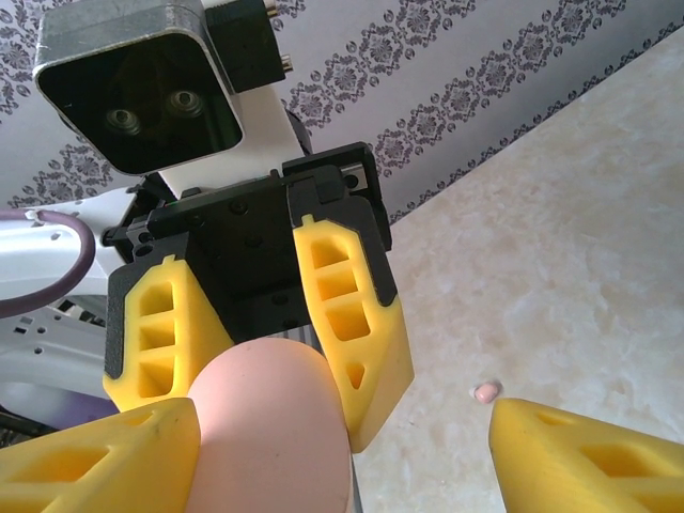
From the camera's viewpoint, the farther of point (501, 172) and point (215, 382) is point (501, 172).
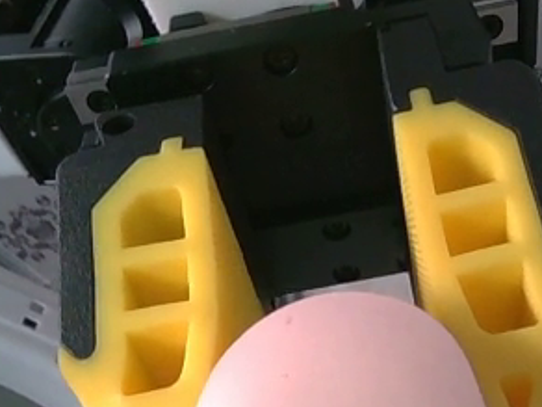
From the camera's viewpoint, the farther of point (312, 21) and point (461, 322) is point (312, 21).
